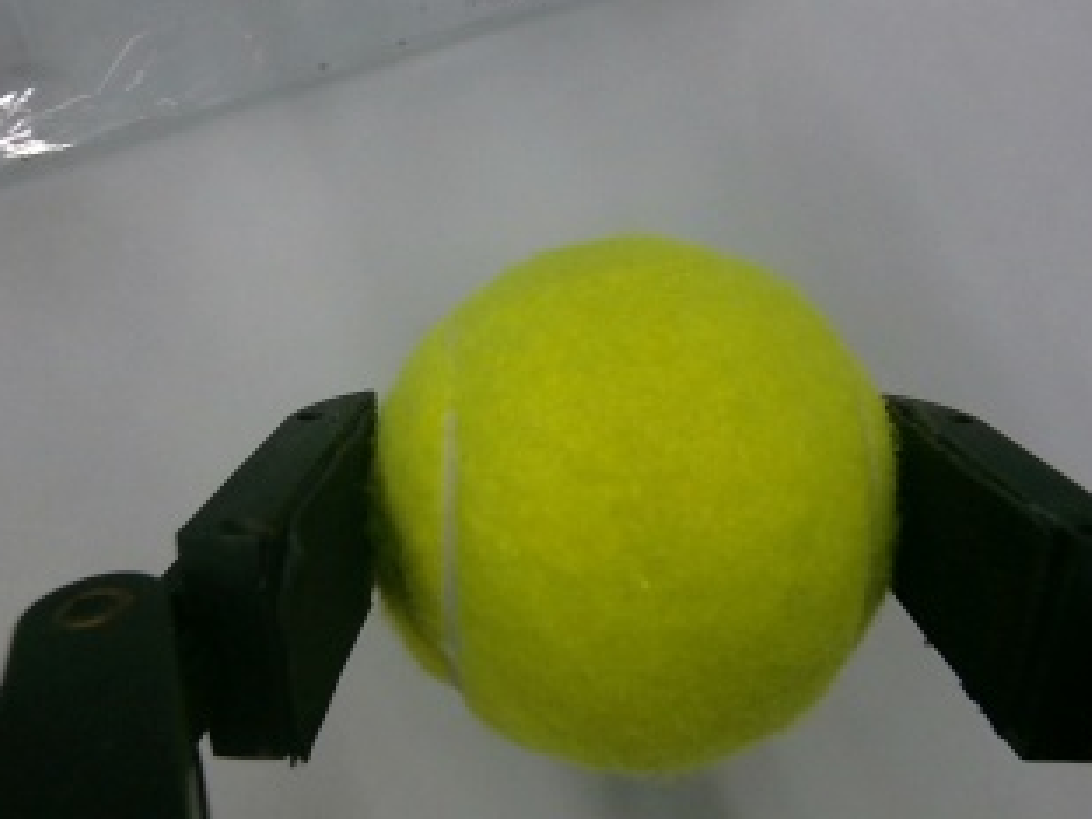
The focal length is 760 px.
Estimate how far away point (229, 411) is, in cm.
15.1
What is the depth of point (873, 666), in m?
0.144
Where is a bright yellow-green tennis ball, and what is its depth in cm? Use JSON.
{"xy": [631, 530], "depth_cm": 7.0}
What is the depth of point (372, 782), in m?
0.139
